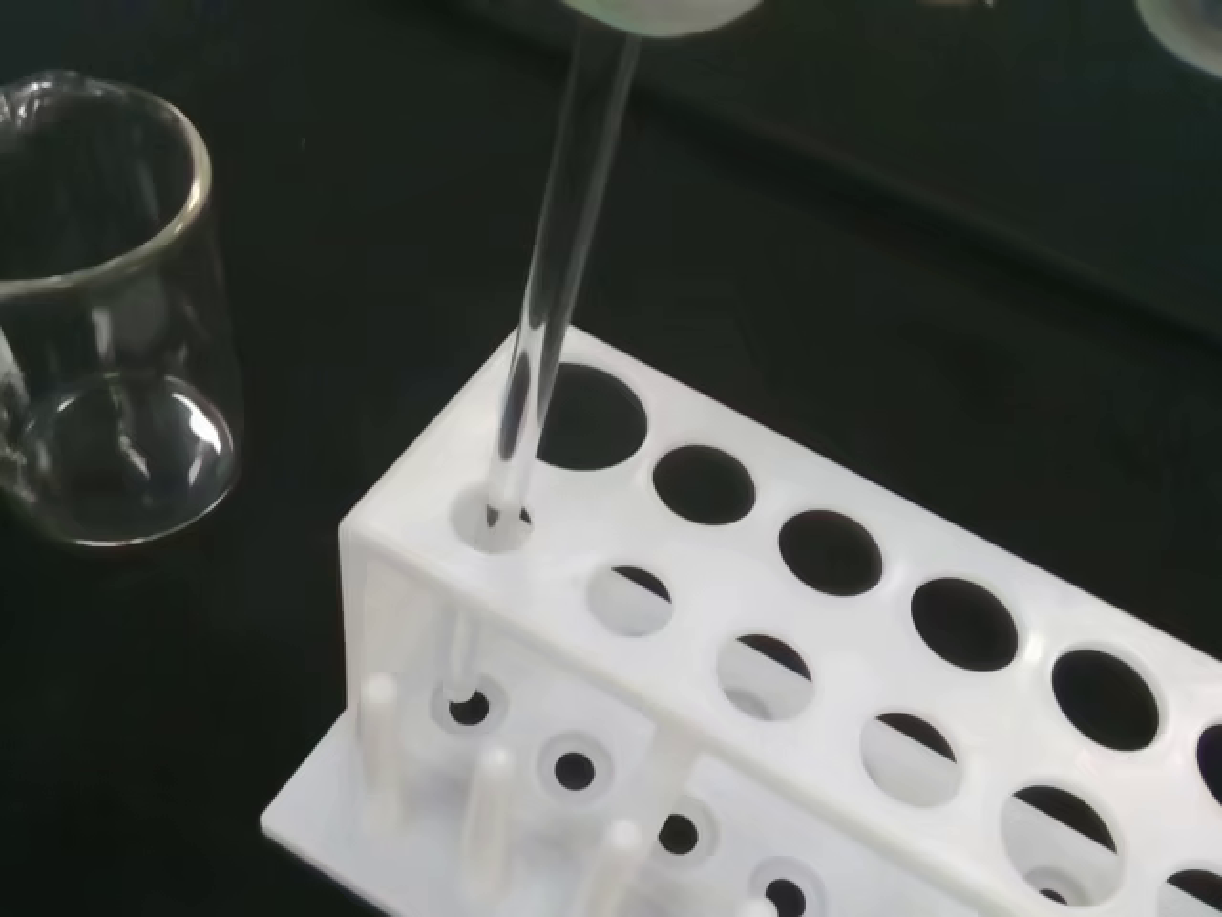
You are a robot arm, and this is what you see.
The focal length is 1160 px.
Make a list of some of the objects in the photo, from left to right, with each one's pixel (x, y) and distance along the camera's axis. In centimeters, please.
clear glass beaker: [121, 409], 27.3 cm
white test tube rack: [718, 667], 30.6 cm

